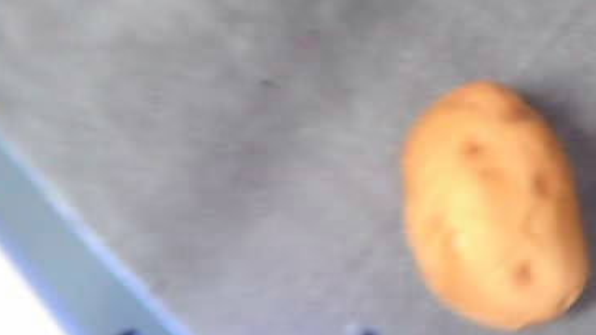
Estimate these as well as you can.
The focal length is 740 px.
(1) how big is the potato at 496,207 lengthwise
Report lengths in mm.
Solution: 94mm
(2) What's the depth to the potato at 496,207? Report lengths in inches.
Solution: 10.3in
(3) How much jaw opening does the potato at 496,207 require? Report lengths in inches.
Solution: 2.4in
